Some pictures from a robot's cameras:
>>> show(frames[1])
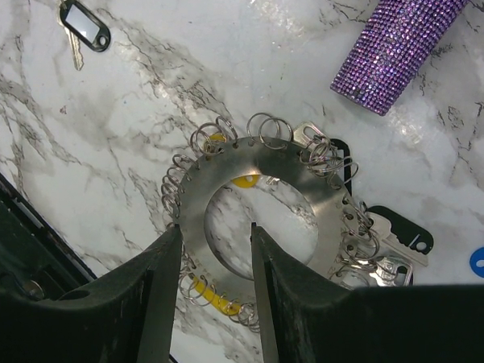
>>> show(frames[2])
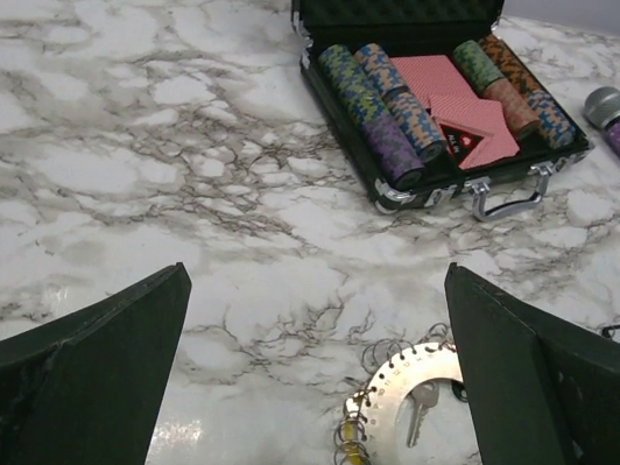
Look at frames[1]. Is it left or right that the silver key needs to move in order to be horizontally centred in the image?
Left.

